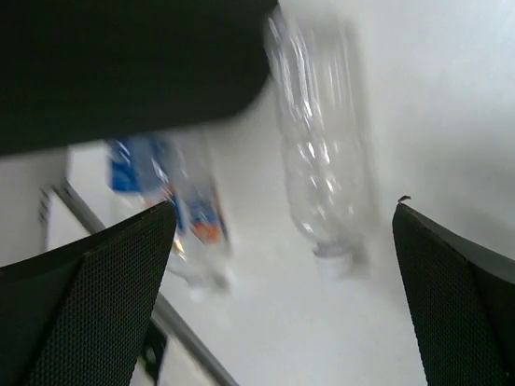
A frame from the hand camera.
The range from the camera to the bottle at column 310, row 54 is 32 cm.
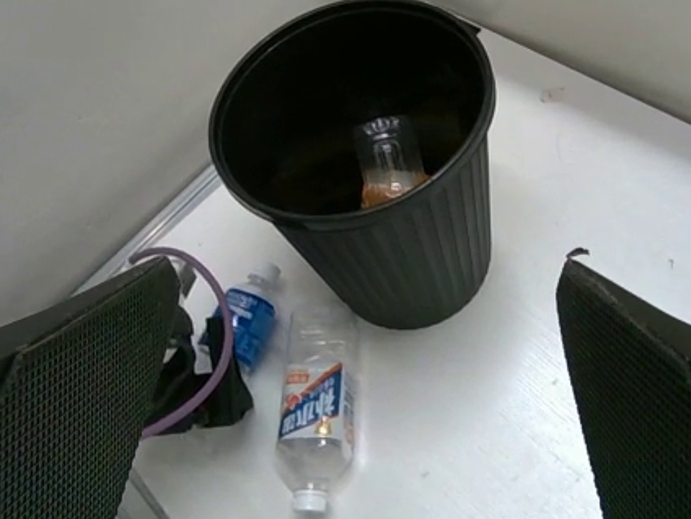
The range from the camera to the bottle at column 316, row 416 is 59 cm.
